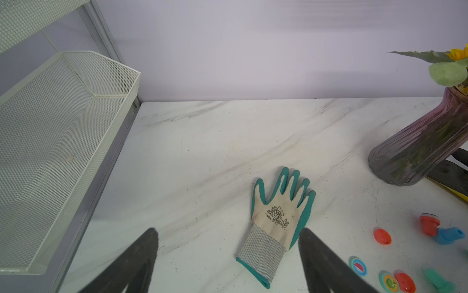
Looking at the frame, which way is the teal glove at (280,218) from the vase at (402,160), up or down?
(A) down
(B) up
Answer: A
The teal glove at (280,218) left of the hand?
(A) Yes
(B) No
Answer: B
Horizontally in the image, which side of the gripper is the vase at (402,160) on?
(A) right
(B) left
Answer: A
